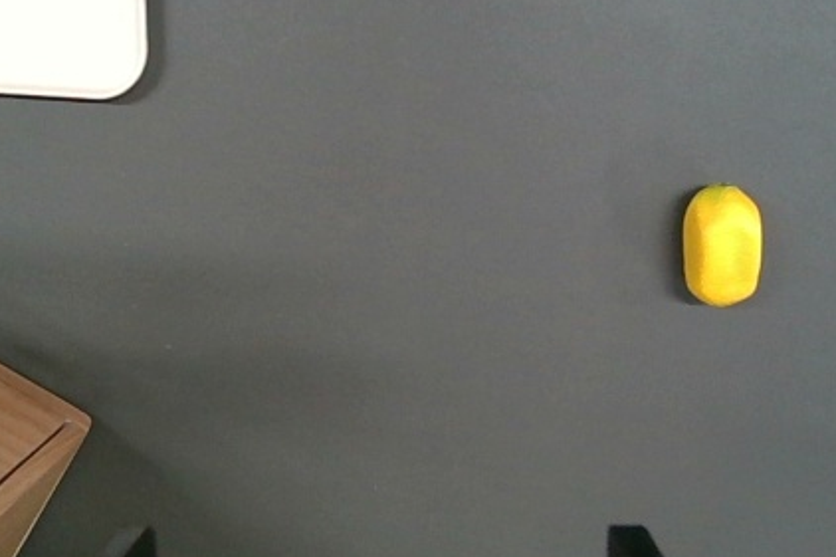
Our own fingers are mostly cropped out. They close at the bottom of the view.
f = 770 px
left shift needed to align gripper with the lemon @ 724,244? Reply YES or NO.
NO
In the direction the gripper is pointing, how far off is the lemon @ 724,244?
approx. 0.34m
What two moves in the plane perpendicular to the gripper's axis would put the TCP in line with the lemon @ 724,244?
0.20m to the right / 0.03m up
